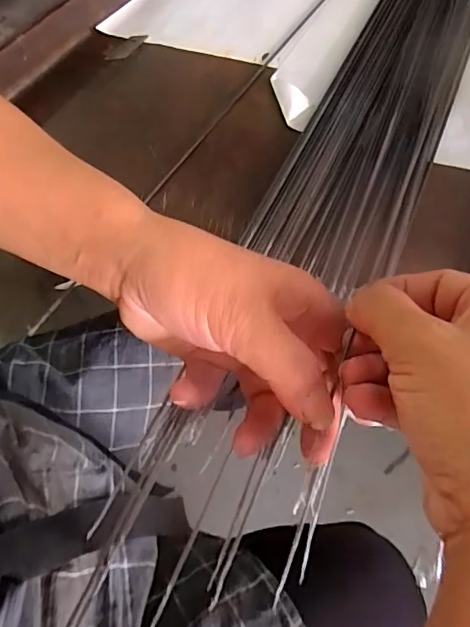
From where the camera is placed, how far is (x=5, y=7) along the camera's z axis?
14.73 inches

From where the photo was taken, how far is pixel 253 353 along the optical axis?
19.8 centimetres

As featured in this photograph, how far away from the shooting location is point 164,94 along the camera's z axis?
39.8 centimetres

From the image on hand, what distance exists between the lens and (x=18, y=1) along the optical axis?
38.1cm

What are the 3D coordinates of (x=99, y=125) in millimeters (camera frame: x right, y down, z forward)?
(-115, -164, 385)

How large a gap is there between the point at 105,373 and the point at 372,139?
313 millimetres

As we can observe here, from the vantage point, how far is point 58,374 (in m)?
0.464

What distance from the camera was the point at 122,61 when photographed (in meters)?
0.424

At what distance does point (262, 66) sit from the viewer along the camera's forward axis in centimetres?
40.0

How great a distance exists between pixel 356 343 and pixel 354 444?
0.930 metres

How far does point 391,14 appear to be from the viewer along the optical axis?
42.5 cm

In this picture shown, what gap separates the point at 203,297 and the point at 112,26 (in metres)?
0.396

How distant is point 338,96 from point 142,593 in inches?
15.92

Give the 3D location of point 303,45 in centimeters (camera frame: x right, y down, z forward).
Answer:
(6.3, -25.3, 41.4)

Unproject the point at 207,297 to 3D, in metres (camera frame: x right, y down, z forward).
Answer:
(-0.012, -0.010, 0.200)

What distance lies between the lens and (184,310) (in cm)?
20.2

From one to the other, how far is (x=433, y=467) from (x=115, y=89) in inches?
15.27

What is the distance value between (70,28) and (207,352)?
0.364m
